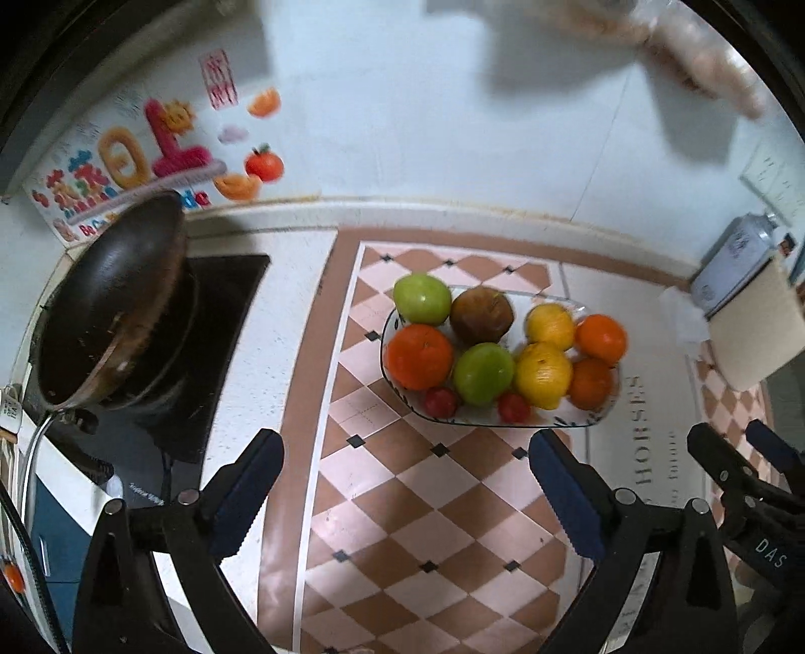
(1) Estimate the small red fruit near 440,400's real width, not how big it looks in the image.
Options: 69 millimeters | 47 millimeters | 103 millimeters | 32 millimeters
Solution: 32 millimeters
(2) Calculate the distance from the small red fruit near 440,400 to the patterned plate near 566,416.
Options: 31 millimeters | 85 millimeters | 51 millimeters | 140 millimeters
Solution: 140 millimeters
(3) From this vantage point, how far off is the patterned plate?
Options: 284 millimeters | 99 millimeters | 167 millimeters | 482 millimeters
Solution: 284 millimeters
